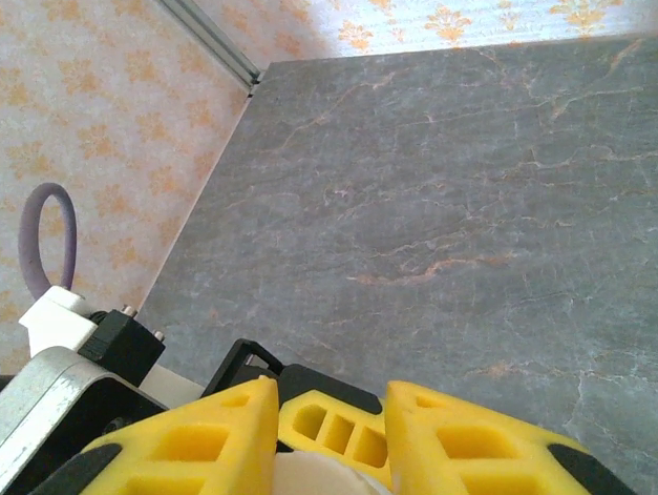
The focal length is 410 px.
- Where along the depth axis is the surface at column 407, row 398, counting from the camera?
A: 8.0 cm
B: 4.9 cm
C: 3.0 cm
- A
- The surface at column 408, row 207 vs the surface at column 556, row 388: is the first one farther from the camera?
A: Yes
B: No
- A
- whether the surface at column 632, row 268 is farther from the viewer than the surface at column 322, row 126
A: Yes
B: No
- B
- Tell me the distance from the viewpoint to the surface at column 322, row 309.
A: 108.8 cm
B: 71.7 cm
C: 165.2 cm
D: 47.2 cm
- D
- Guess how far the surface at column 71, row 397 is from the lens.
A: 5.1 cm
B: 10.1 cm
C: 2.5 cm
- B
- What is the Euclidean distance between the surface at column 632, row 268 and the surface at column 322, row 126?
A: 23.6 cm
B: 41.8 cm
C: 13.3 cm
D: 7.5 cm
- B
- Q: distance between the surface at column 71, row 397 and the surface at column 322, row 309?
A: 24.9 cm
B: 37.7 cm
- B
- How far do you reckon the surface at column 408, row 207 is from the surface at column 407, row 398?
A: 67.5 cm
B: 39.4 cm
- B
